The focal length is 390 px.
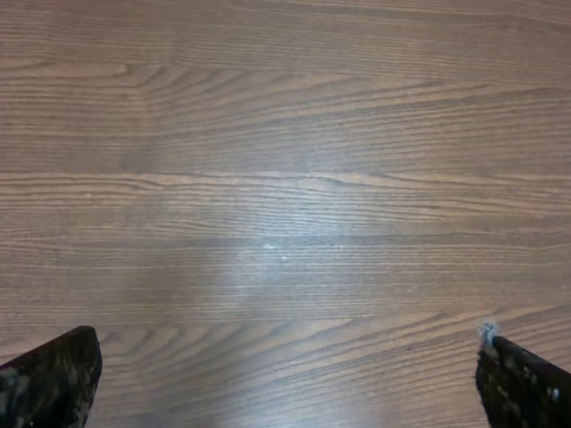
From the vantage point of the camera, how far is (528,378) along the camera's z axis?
76 millimetres

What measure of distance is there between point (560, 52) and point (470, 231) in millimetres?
292

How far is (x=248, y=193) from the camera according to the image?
1.404 ft

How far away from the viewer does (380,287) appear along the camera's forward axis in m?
0.434

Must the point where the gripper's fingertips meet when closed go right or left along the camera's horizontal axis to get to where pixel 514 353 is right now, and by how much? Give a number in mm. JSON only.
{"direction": "right", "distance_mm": 48}

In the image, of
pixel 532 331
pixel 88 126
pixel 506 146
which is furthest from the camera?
pixel 506 146

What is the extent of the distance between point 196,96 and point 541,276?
46.4 cm

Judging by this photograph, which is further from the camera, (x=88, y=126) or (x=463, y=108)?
(x=463, y=108)

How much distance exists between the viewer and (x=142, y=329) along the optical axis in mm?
394

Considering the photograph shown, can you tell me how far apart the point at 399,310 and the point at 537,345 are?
0.589 ft

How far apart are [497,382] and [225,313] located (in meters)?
0.346

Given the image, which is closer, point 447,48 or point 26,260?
point 26,260

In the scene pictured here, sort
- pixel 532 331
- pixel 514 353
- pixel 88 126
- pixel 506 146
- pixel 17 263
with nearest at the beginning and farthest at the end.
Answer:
pixel 514 353 < pixel 17 263 < pixel 88 126 < pixel 532 331 < pixel 506 146

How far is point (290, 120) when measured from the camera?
1.466 feet

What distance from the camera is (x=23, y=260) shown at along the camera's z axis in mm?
388

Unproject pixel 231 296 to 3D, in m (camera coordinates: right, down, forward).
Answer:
(-0.057, 0.087, 0.410)

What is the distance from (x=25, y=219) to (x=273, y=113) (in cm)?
28.1

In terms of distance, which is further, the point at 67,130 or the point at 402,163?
the point at 402,163

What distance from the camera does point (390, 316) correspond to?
1.413 ft

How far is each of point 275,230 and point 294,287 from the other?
2.58 inches

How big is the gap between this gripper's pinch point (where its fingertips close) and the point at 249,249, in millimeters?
327

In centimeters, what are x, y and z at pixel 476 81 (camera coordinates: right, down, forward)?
(24.6, -17.1, 49.0)

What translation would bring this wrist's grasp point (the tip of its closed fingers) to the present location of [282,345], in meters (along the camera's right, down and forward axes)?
(-0.004, 0.106, 0.315)

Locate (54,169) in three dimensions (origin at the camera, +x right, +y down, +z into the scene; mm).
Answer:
(-240, -46, 404)

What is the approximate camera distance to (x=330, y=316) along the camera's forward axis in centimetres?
42.2

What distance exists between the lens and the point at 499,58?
1.639 feet

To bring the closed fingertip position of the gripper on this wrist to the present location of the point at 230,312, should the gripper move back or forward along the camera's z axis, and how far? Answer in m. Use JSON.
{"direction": "forward", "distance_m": 0.313}
